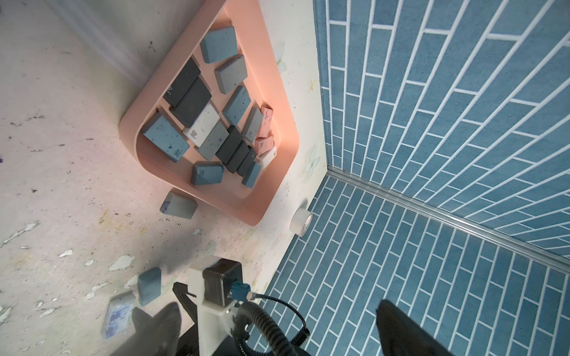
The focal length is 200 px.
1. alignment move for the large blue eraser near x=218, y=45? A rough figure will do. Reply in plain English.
2in to the left and 5in up to line up with the large blue eraser near x=218, y=45.
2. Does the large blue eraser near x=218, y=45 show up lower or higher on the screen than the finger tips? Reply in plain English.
The large blue eraser near x=218, y=45 is higher in the photo.
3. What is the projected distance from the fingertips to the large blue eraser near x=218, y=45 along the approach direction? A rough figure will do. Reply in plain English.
About 8in, forward only.
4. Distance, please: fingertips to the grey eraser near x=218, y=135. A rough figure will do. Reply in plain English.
Looks like 8in.
